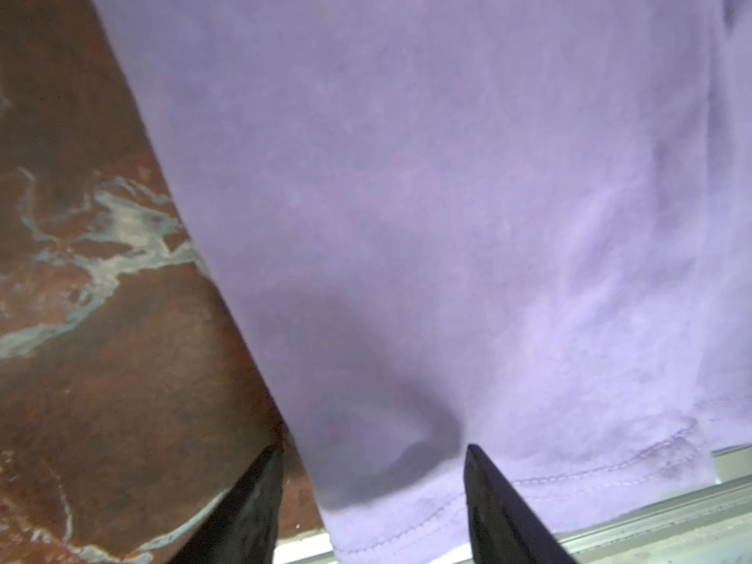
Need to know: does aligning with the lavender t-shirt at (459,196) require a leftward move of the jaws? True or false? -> False
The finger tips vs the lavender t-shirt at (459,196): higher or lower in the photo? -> Lower
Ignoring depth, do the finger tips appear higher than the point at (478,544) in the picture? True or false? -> True
